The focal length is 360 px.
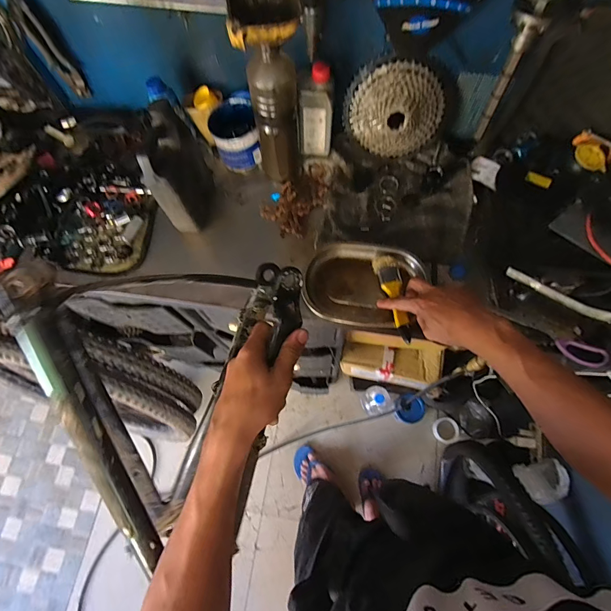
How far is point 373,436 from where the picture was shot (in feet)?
4.49

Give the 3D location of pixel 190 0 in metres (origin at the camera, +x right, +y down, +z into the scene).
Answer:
(-0.176, -0.466, 0.544)

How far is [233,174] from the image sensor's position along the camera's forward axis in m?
0.73

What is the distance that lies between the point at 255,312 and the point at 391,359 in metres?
0.63

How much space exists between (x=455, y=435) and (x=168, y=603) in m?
1.23

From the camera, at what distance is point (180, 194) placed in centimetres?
61.6

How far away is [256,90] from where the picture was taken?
0.54m

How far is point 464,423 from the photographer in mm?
1311

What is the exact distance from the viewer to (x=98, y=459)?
0.32m

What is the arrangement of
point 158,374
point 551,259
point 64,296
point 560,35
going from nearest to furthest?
1. point 64,296
2. point 560,35
3. point 551,259
4. point 158,374

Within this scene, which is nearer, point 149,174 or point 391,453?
point 149,174

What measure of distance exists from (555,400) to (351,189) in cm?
49.9

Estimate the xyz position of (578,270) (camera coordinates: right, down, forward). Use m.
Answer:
(0.437, -0.057, 0.569)

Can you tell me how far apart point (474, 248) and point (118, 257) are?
26.32 inches

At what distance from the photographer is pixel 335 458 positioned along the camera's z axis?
1.33 meters

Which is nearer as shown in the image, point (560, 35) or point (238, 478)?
point (238, 478)

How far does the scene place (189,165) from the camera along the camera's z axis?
616 millimetres

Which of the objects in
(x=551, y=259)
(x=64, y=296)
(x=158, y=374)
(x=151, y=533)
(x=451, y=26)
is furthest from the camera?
(x=158, y=374)

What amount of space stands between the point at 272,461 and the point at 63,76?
1.26 meters

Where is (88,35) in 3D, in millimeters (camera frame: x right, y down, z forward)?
(-390, -483, 638)

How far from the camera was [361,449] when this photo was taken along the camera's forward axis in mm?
1354

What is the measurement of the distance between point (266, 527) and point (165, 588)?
109.8cm

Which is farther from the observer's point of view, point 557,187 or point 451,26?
point 557,187
